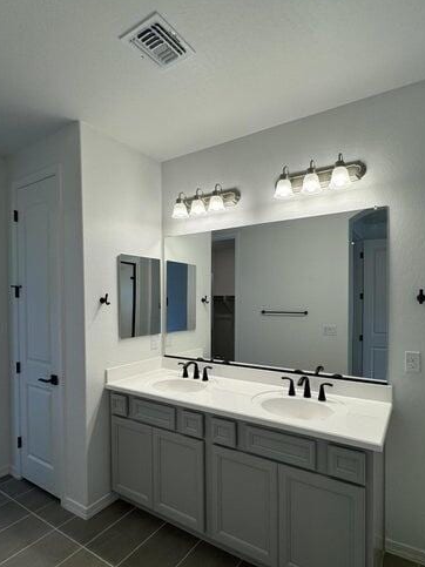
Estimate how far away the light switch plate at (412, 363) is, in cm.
173.0
